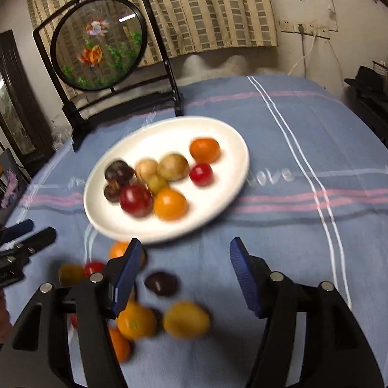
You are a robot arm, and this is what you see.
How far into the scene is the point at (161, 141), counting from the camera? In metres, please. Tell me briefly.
Roughly 0.335 metres.
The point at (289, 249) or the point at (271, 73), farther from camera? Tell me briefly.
Looks like the point at (271, 73).
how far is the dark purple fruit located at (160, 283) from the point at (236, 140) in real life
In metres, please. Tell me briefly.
0.213 metres or so.
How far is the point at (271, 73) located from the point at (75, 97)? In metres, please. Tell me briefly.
Roughly 1.373 metres.
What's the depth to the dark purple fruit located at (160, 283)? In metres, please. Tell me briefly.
0.156 metres.
